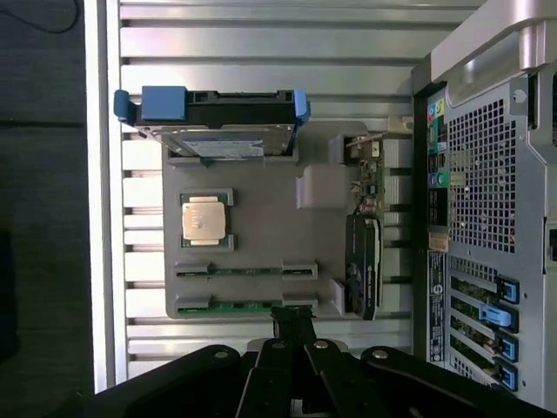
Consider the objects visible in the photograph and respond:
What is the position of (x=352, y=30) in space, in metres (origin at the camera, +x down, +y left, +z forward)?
(-0.199, -0.081, 0.371)

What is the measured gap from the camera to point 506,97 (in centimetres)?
23.9

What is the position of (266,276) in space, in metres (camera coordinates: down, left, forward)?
(0.067, 0.012, 0.365)

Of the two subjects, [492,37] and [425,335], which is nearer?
[492,37]

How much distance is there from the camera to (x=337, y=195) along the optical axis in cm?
22.7

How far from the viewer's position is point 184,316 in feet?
1.13

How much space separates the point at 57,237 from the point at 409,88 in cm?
127.3

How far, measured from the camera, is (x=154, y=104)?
0.21 metres

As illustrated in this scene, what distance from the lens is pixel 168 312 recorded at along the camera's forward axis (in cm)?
36.6

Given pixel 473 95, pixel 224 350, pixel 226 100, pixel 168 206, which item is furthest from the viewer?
pixel 168 206

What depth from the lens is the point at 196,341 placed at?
14.71 inches

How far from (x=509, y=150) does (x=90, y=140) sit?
38.7 cm

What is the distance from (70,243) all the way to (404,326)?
121.5 centimetres

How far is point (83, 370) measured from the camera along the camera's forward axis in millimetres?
1224

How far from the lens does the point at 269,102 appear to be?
0.21 m

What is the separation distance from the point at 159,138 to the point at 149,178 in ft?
0.44

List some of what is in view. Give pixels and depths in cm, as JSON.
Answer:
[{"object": "holder", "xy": [262, 226], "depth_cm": 36.4}]

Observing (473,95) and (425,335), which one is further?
(425,335)
